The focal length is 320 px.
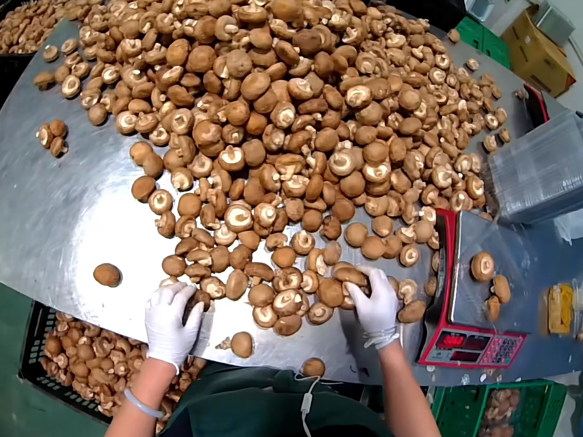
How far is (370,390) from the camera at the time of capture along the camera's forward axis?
52.3 centimetres

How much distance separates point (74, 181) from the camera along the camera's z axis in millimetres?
533

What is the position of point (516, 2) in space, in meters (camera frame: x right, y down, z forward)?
(1.591, -1.490, 1.409)

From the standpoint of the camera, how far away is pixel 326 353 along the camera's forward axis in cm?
54.7

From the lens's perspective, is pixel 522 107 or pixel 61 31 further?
pixel 522 107

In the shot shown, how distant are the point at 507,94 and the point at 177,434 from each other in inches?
54.41

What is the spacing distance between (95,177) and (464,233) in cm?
73.5

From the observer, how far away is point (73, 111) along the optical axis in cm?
58.9

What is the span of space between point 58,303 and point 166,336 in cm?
26.5

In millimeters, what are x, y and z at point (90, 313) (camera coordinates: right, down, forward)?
(-365, 175, 479)

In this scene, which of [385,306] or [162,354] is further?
[385,306]

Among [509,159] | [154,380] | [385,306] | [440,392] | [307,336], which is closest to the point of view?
[154,380]

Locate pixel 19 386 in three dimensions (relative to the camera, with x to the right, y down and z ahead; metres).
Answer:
(-1.309, 0.826, 0.954)

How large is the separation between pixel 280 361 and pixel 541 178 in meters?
0.67

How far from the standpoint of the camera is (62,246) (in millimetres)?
495

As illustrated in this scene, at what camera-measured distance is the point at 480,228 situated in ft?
1.89

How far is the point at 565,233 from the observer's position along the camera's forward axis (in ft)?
2.62

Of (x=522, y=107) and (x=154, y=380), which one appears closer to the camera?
(x=154, y=380)

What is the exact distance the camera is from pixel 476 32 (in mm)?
1393

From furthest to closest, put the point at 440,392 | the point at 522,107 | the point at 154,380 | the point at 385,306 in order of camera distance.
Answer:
the point at 522,107 > the point at 440,392 > the point at 385,306 > the point at 154,380

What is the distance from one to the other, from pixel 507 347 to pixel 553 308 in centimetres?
30.7

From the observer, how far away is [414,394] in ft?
1.32

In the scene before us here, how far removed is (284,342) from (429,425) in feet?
0.95
